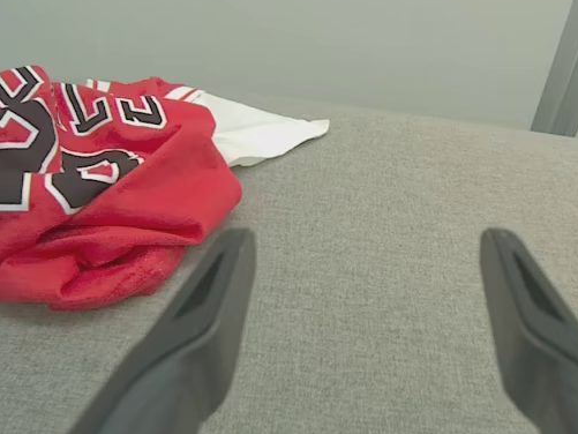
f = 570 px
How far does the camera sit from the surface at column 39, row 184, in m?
around 0.251 meters
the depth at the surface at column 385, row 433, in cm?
around 22.0 centimeters
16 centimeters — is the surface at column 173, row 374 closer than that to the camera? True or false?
true
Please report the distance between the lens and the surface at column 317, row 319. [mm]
around 264 millimeters
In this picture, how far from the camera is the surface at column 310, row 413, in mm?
around 226 millimeters
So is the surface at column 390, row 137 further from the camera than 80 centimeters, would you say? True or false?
false
